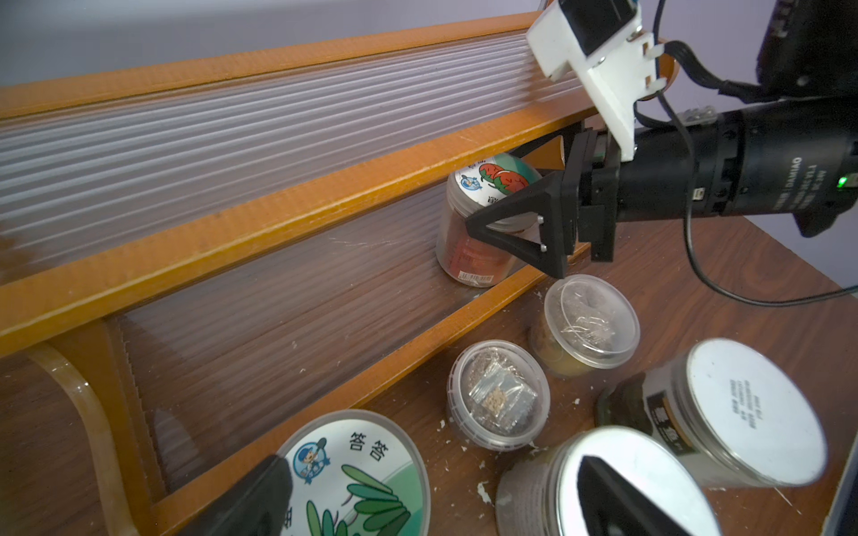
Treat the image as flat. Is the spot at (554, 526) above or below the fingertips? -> below
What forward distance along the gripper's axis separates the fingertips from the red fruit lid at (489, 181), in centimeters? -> approximately 19.0 cm
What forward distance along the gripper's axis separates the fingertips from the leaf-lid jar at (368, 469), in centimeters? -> approximately 3.3 cm
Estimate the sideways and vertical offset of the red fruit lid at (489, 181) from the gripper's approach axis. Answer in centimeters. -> right: 4.9 cm / up: 4.7 cm
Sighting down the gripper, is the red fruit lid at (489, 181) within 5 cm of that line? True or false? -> false
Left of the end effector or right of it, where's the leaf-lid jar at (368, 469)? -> left
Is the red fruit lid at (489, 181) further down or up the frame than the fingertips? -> up
